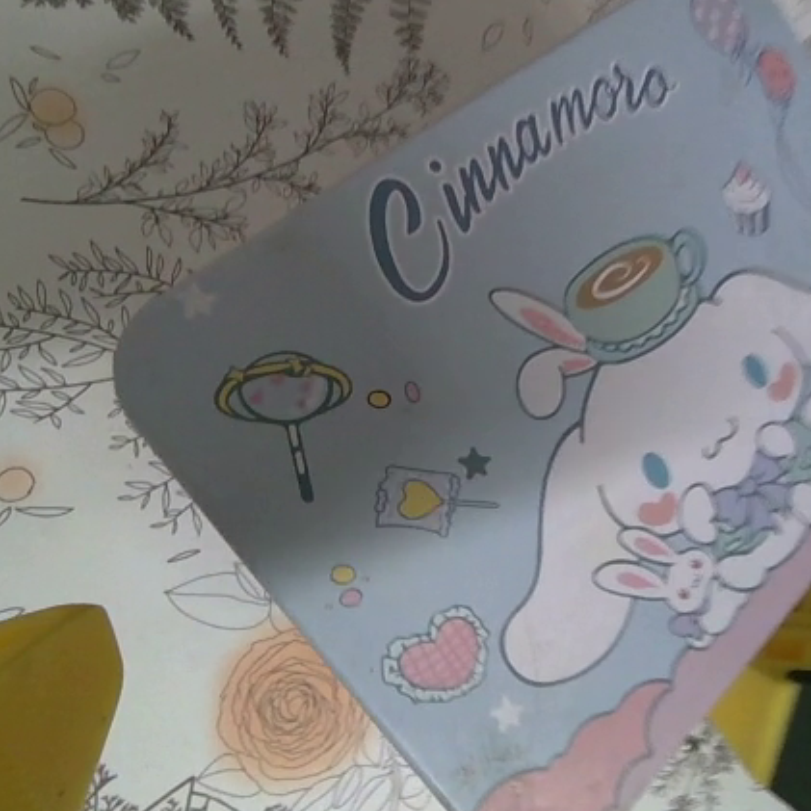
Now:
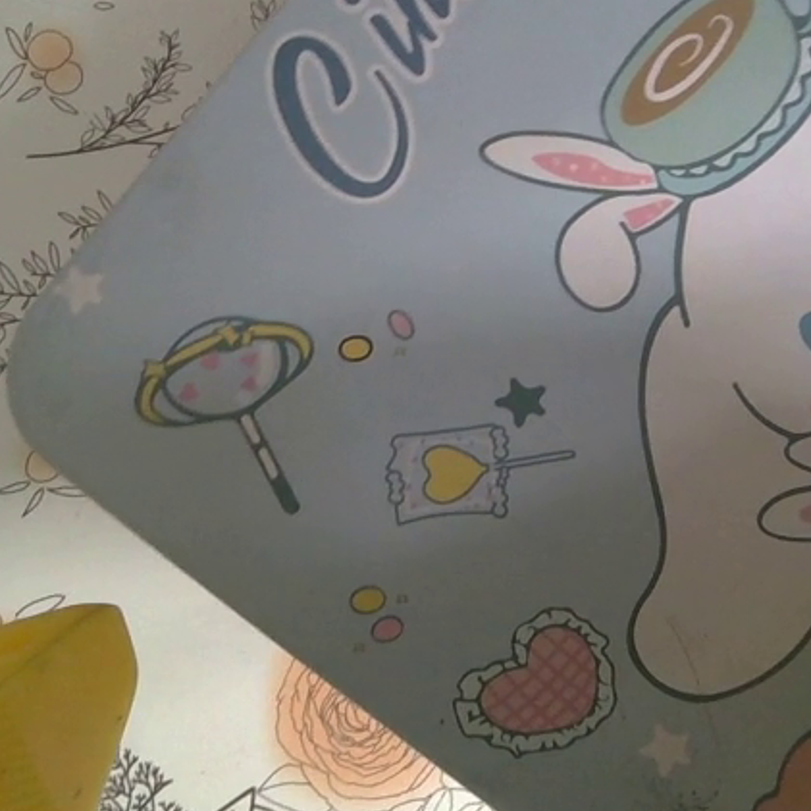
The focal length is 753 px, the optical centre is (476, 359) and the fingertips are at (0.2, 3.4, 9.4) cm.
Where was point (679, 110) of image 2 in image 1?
[607, 307]
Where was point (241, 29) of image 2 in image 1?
[237, 123]
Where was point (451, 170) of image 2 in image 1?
[469, 300]
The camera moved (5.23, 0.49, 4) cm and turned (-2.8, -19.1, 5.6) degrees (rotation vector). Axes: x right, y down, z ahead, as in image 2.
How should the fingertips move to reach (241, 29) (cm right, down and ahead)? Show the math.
In image 1: (237, 123)
Lens distortion: small
Without the rotation = (237, 123) rotated by (2.8, 19.1, -5.6) degrees = (471, 107)
Disparity in x = 471 - 241 = 230 px
Pixels from centre = 471 - 476 = -5 px
Depth = (focal length · move right - pixels from centre · move ahead) / disparity = (753 · 5.23 - (-5) · 4) / 230 = (3938.19 - (-20)) / 230 = 3958.19 / 230 = 17.2 cm
Right of the camera = (x - centre x) · depth / focal length = (241 - 476) · 17.2 / 753 = -5.4 cm
Down from the camera = (y - centre y) · depth / focal length = (29 - 359) · 17.2 / 753 = -7.5 cm
From the fingertips = (right, down, depth) - fingertips = (-5.4, -7.5, 17.2) - (0.2, 3.4, 9.4) = (-5.6, -10.9, 7.8) cm
Would closing now pinch that exact spot? no
